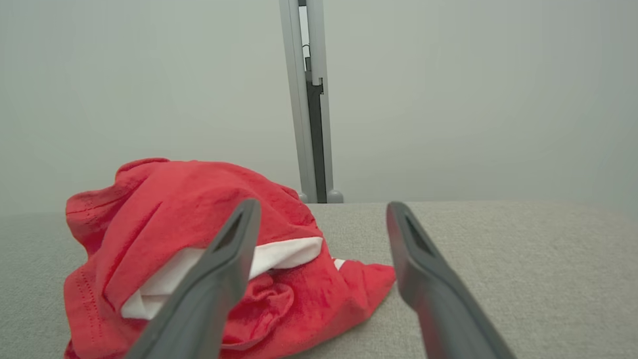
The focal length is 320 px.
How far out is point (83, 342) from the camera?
0.184m

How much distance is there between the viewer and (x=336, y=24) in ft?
2.048

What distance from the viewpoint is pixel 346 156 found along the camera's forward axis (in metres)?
0.720

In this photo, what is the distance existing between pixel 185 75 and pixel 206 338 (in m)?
0.713

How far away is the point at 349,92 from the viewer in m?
0.668

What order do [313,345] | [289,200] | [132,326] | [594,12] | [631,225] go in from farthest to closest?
[594,12] → [631,225] → [289,200] → [313,345] → [132,326]

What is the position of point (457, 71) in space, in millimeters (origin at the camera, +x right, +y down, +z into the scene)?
(270, -209, 627)

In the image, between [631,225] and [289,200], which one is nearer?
[289,200]

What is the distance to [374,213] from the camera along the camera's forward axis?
0.407m

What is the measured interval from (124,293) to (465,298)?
170mm

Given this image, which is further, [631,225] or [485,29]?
[485,29]

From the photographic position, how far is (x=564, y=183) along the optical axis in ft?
2.229

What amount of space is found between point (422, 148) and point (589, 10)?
1.238 feet

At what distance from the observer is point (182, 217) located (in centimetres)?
18.7

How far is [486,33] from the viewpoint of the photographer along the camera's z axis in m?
0.596

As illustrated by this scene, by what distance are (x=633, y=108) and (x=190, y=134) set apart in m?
0.917

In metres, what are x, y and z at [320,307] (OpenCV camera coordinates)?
(0.001, 0.085, 0.212)

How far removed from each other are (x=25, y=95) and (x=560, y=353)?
1029 millimetres

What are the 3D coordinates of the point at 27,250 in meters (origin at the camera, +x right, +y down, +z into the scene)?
(-0.353, 0.086, 0.384)

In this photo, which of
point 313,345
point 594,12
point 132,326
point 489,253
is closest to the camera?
point 132,326

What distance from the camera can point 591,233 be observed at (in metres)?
0.327

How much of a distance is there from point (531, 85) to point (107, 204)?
28.12 inches

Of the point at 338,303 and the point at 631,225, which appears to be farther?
the point at 631,225
